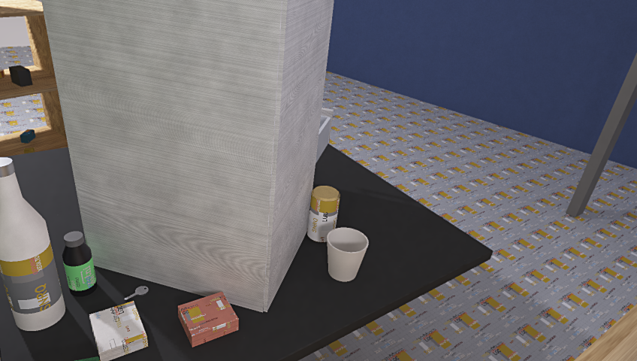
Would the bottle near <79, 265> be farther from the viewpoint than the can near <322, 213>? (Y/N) N
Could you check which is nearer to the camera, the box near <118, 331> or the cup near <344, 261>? the box
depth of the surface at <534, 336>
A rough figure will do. 1684 millimetres
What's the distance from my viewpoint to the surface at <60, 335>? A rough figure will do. 751 millimetres
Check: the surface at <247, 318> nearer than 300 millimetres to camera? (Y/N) N
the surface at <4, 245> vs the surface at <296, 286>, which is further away the surface at <296, 286>
